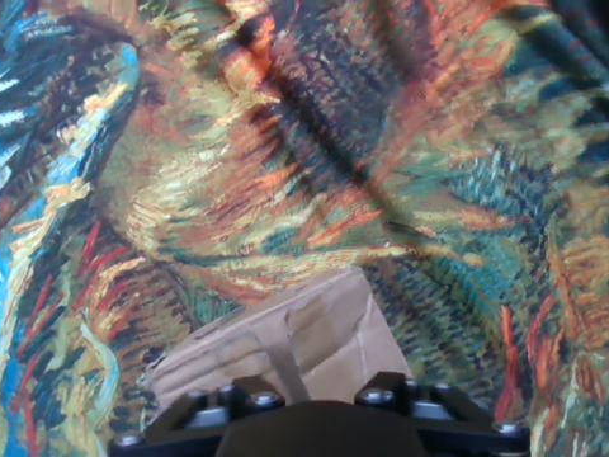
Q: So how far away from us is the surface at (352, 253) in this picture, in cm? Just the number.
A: 41.8
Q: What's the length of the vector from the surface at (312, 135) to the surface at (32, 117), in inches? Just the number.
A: 7.7
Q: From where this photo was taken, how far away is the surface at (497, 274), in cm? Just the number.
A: 43.0
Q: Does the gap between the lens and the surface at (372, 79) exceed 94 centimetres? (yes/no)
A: No
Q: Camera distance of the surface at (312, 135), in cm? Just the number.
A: 41.5
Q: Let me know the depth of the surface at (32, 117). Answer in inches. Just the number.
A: 16.1
